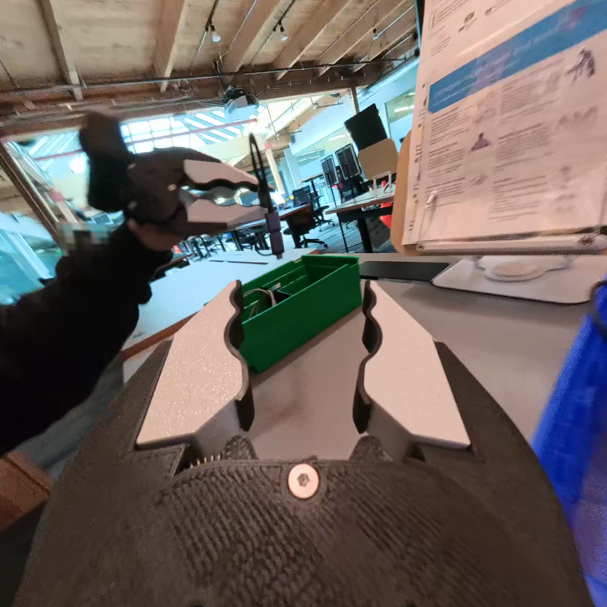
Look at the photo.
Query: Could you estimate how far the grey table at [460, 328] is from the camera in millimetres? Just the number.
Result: 379
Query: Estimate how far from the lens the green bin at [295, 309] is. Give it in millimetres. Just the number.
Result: 440
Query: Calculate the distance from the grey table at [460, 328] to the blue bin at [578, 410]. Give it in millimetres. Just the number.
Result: 218
